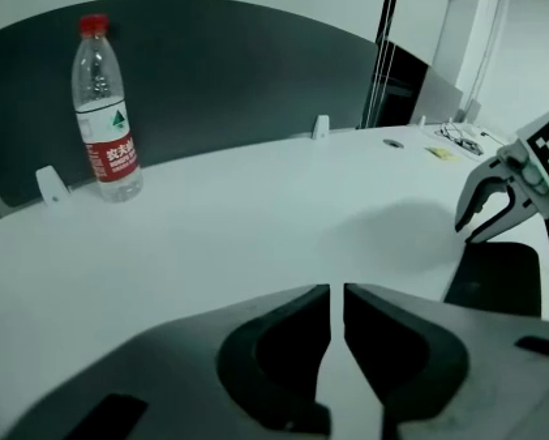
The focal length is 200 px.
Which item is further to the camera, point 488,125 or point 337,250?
point 488,125

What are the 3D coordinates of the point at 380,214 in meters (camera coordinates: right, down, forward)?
(0.151, -0.004, 0.257)

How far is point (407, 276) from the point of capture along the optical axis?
186 mm

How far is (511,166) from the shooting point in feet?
0.387

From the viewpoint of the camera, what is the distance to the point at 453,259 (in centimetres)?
19.0

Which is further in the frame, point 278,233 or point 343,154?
point 343,154

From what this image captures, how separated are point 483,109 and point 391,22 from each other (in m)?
2.076

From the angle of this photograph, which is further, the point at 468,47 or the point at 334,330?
the point at 468,47

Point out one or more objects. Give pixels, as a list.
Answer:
- bottle (106, 111)

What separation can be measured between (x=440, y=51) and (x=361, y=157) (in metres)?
1.407

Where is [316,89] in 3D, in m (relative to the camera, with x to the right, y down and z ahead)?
(0.076, -0.280, 0.359)

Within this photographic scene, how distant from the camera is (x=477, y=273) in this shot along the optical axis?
0.161 metres

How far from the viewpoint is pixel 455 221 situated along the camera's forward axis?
195mm

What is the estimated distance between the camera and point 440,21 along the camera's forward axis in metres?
0.566

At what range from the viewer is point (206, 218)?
0.254 meters

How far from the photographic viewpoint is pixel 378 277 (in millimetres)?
189

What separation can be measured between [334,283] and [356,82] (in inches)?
18.58

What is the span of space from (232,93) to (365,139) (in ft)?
1.217
